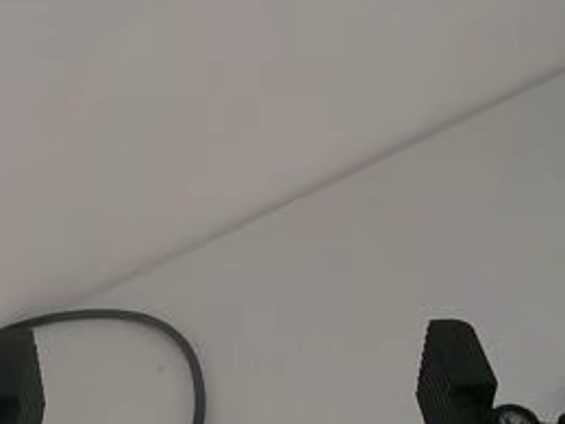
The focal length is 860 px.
<question>camera to the spot at pixel <18, 301> distance pls
In inches, please. A rough figure will do.</question>
<answer>19</answer>
<question>What depth would a depth sensor at the camera report for the spot at pixel <159, 327> in inches? A rough figure will do.</question>
<answer>19</answer>
<question>what is distance of the spot at pixel <403, 192> to the camera
In inches, please. A rough figure will do.</question>
<answer>22</answer>
<question>Which is farther from the spot the photo was taken from, the spot at pixel <403, 207> or the spot at pixel <42, 177>?</question>
<answer>spot at pixel <403, 207></answer>
<question>Between the spot at pixel <550, 181> and the spot at pixel <403, 192>, what's the distance in inches? A rough figure will do.</question>
<answer>4</answer>
